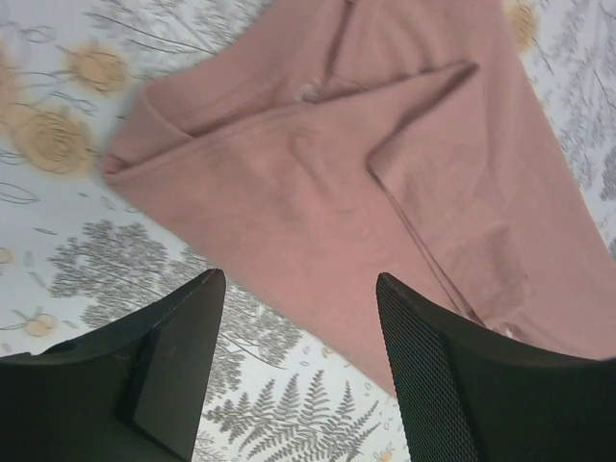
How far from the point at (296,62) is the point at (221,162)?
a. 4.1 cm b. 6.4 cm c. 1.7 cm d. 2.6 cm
b. 6.4 cm
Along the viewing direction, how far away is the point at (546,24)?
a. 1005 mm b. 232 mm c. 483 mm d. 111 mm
b. 232 mm
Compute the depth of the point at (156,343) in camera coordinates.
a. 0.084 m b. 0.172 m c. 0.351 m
a. 0.084 m
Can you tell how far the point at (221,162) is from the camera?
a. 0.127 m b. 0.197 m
b. 0.197 m
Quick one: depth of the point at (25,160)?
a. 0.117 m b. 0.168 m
b. 0.168 m
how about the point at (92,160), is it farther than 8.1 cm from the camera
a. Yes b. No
a. Yes
